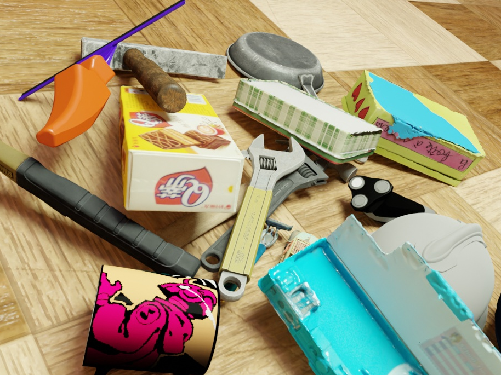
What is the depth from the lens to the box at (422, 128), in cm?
83.3
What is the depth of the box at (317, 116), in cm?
73.6
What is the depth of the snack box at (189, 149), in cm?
56.1
